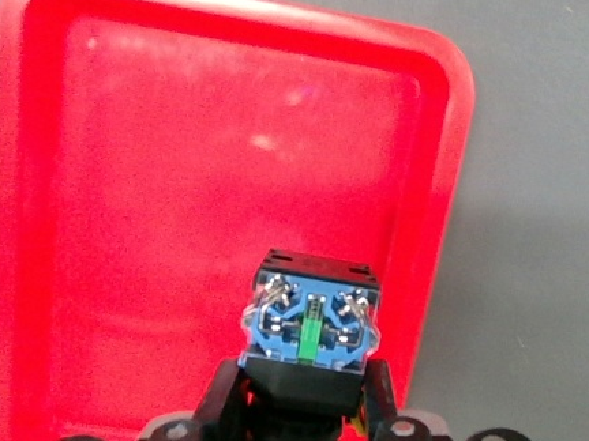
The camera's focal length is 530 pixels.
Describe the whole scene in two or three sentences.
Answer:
A black gripper at the bottom of the view holds a small component with a black top, a clear cover, blue and green parts and metal contacts. Behind it is a shallow red tray with rounded corners and nothing else visible inside. Plain grey shows to the right of the tray.
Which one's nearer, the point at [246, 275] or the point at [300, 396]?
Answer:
The point at [300, 396]
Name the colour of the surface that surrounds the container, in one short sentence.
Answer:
The surrounding surface is grey.
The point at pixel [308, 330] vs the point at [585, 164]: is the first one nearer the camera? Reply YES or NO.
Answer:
YES
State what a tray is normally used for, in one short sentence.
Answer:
A tray is normally used for holding or carrying items.
